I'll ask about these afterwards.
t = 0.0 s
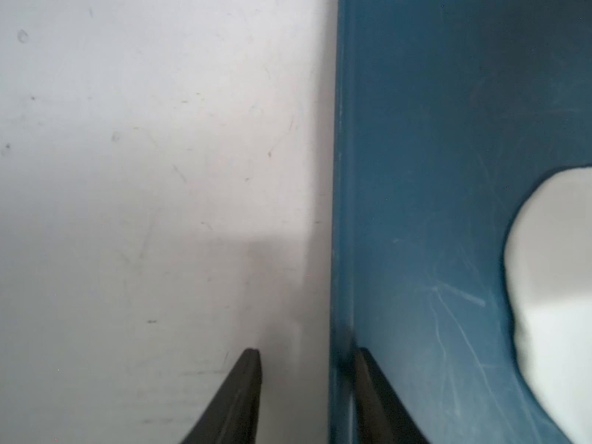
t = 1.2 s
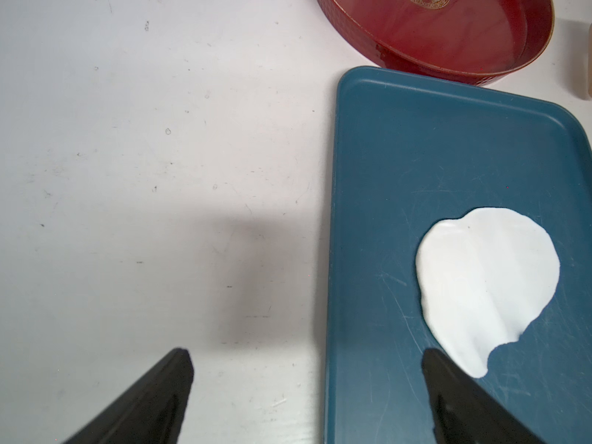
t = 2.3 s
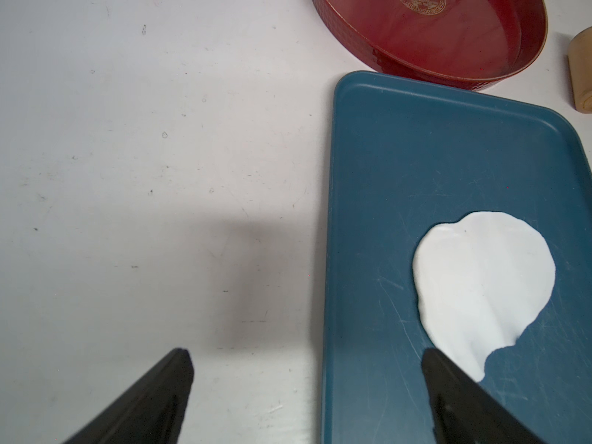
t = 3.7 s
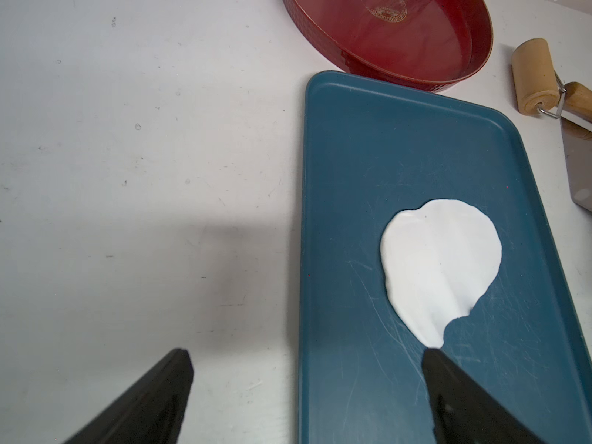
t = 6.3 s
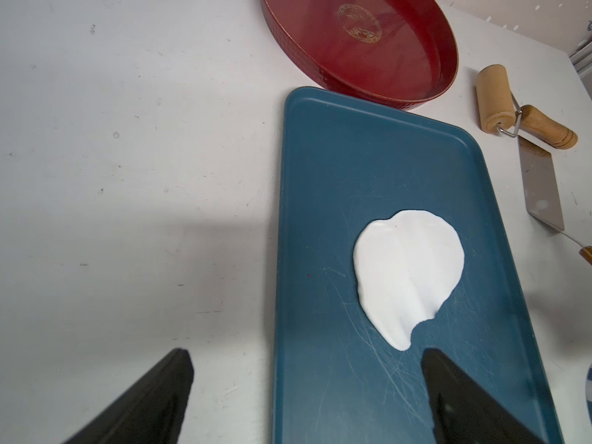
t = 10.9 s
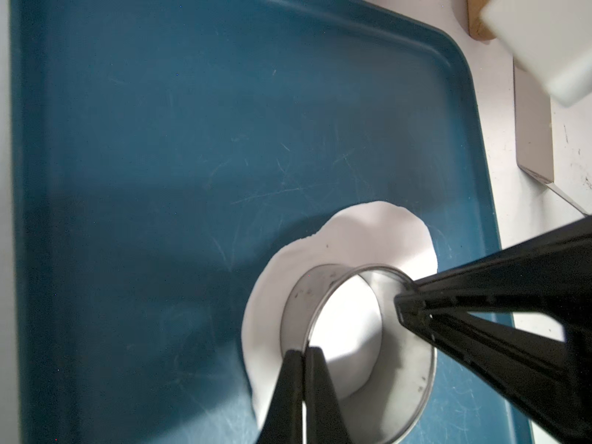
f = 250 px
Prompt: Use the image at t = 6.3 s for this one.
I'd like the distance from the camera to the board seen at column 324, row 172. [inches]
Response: ~9.8 in

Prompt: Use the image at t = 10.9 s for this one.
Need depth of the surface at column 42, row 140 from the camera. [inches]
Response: ~3.7 in

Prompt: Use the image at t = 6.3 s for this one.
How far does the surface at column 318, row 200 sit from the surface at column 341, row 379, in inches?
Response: ~5.5 in

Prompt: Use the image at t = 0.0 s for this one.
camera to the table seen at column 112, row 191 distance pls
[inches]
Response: ~4.2 in

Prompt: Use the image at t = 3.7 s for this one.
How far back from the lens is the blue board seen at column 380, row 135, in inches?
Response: ~9.9 in

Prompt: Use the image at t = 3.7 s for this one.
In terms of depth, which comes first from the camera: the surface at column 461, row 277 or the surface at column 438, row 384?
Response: the surface at column 438, row 384

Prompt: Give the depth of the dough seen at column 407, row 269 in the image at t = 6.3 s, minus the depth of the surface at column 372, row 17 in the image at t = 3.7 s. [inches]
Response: -3.0 in

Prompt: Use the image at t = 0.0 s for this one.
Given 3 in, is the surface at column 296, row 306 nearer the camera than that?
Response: nope

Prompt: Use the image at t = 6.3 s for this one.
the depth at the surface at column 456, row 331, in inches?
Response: ~9.0 in

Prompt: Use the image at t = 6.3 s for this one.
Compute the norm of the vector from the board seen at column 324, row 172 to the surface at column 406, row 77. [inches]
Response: ~8.3 in

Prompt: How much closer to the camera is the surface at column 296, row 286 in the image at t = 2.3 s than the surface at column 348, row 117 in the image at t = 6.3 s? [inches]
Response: 3.8 in

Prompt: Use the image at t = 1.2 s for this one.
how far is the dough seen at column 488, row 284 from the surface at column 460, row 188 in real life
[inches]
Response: ~3.1 in

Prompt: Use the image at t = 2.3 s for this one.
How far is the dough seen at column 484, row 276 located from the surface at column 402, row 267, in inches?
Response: ~2.7 in

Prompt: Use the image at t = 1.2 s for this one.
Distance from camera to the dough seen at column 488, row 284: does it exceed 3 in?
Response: yep

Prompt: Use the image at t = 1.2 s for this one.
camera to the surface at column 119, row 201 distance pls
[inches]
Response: ~7.4 in

